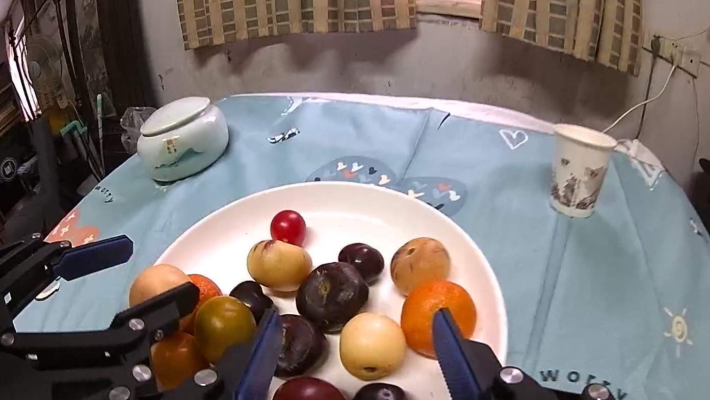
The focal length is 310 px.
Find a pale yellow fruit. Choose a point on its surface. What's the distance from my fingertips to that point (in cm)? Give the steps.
Where the fingertips would meet: at (362, 322), depth ≈ 12.9 cm
Pale yellow fruit: at (372, 345), depth ≈ 15.4 cm
Ahead = object depth - fingertip depth = 15.4 - 12.9 = 2.5 cm
Right of the fingertips ≈ 0.6 cm
Down from the fingertips ≈ 2.0 cm
Distance = √(ahead² + right² + down²) = √(2.5² + 0.6² + 2.0²) = 3.3 cm
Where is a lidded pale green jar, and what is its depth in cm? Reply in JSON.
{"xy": [183, 145], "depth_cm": 33.5}
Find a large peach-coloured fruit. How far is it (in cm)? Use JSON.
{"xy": [157, 283], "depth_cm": 14.9}
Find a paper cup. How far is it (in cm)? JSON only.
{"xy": [580, 176], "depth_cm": 24.2}
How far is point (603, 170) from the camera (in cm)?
23.2
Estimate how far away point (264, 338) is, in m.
0.099
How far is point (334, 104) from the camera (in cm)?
48.8
